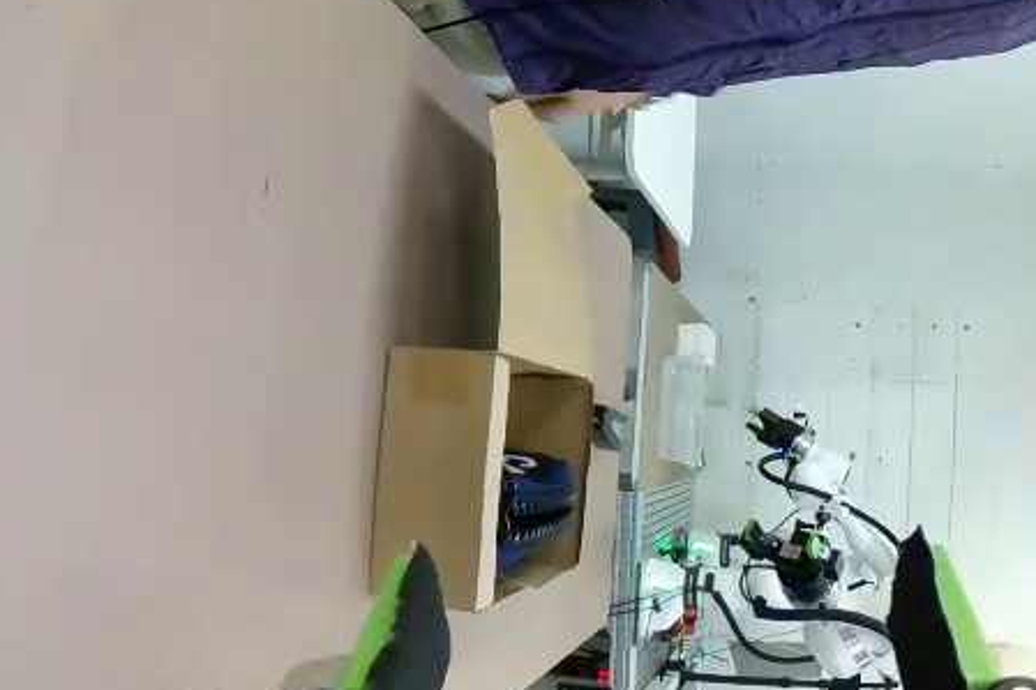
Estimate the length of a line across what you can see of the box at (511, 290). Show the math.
Physical size: about 38.3 cm
Edges: (485, 607), (527, 108)
Apparent size = sqrt((527 - 485)^2 + (607 - 108)^2) = 501 px
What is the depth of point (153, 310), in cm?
36.0
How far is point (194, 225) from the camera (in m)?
0.387
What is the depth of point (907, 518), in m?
3.231
